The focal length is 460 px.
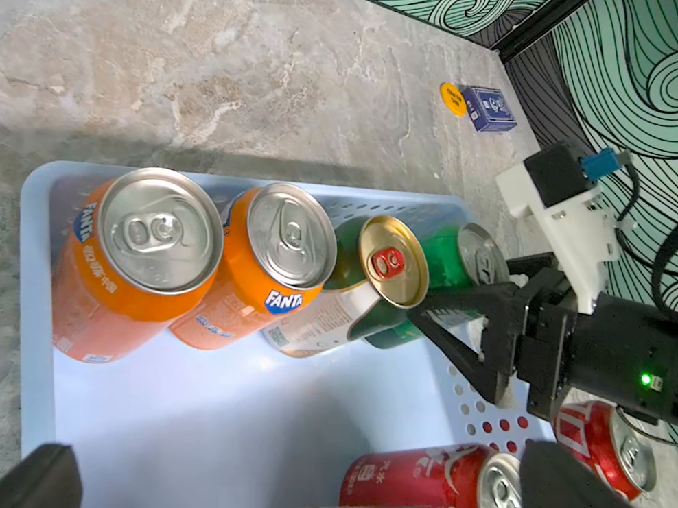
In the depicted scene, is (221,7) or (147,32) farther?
(221,7)

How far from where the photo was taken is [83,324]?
0.205 m

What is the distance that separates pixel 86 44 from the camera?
318 millimetres

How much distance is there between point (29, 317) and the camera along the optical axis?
17.8cm

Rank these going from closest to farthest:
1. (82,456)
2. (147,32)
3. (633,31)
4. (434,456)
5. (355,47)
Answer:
(82,456)
(434,456)
(147,32)
(355,47)
(633,31)

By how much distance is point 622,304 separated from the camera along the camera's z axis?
0.297m

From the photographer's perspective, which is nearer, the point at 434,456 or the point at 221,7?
the point at 434,456

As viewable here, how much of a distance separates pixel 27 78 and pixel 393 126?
373 millimetres

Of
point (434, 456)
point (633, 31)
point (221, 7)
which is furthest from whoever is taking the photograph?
point (633, 31)

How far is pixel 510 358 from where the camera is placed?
11.36 inches

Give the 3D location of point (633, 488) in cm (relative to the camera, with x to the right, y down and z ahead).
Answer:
(20.1, 14.9, 35.7)

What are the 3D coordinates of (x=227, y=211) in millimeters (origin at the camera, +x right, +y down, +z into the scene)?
(-58, -21, 230)

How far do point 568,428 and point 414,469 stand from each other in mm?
156

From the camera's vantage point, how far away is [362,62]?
546mm

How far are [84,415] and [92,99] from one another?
199 millimetres

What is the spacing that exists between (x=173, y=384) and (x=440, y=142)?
1.435 ft

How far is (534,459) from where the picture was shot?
0.100 m

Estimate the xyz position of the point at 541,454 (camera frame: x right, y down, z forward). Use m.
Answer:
(0.039, 0.036, 0.098)

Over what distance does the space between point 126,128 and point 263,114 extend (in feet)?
0.429

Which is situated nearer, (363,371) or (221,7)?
(363,371)

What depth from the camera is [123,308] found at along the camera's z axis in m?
0.182

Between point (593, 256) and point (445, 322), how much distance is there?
0.331 ft

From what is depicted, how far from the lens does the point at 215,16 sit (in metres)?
0.415
